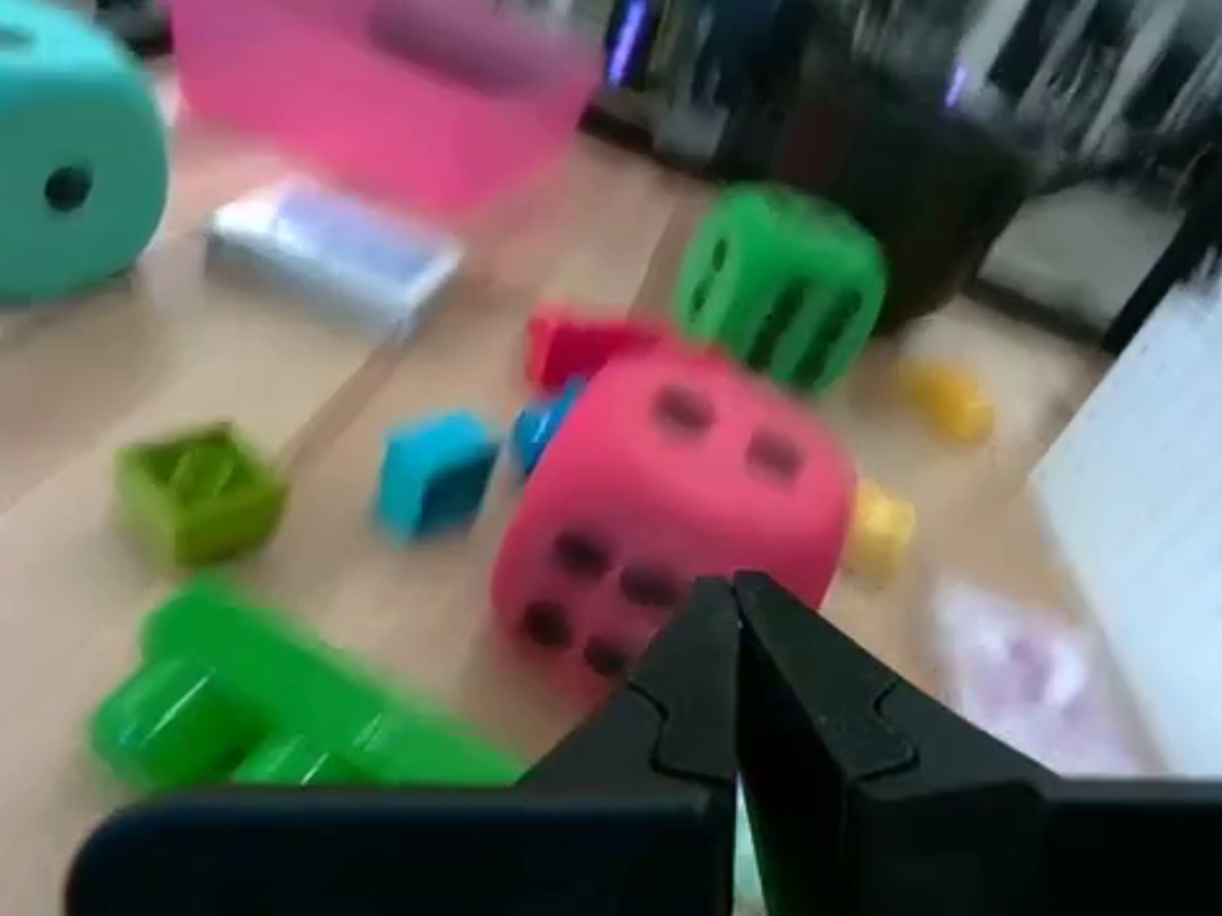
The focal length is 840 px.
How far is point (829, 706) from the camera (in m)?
0.069
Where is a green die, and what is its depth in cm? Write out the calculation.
Pixel: (783, 281)
Opposite edges: (696, 239), (873, 328)
Size in the image = √((873 - 696)² + (328 - 239)²) = 198 px
Physical size ≈ 9.9 cm
Distance from the camera = focal length × physical size / size in the image = 840 × 9.9 / 198 = 42.0 cm
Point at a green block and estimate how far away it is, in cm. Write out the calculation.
Pixel: (199, 487)
Opposite edges: (188, 434), (219, 559)
Size in the image = √((219 - 188)² + (559 - 434)²) = 129 px
Physical size ≈ 3.7 cm
Distance from the camera = focal length × physical size / size in the image = 840 × 3.7 / 129 = 24.1 cm
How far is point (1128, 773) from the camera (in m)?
0.272
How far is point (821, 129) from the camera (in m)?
0.493
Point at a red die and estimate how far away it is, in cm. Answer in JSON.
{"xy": [690, 482], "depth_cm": 20.1}
